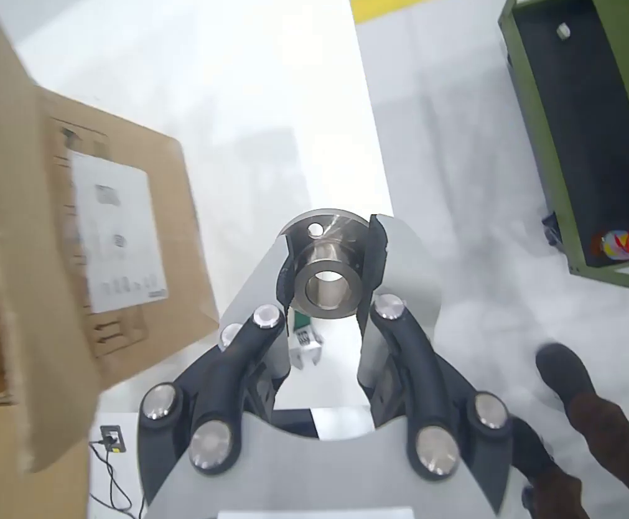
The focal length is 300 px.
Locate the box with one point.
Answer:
[18,249]

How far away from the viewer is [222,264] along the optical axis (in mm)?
363

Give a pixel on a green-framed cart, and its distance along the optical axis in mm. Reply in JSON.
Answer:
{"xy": [616, 130], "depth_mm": 596}

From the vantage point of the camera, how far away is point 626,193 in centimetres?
59.7

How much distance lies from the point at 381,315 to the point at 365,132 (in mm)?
261

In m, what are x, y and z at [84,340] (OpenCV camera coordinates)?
(-0.157, 0.055, 0.211)

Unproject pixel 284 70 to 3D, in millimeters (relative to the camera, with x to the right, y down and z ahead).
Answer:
(-35, -209, 317)

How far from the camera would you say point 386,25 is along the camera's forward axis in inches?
33.34

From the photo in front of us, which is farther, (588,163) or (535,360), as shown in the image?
(535,360)

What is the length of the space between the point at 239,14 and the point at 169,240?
0.888ft

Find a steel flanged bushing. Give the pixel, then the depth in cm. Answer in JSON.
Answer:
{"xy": [323, 288], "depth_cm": 13.2}

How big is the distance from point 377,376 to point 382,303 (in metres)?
0.023

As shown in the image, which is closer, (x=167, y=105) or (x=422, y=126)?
(x=167, y=105)

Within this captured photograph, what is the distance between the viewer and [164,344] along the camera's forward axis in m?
0.285

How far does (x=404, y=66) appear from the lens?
33.22 inches

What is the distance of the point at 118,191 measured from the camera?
0.906 feet

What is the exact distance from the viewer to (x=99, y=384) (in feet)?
0.703

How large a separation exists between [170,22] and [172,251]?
0.947 feet

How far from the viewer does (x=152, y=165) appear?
1.049 ft

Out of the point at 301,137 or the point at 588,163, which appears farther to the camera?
the point at 588,163
